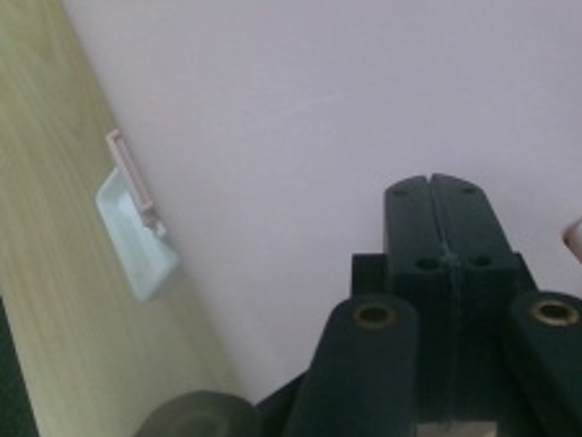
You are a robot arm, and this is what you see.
From the viewpoint of this photo, the spot at pixel (x=355, y=161) is 11cm away.
Relative to the camera, the spot at pixel (x=329, y=210) sits at a depth of 11cm.
In this image, the depth of the spot at pixel (x=397, y=303) is roughly 7cm.
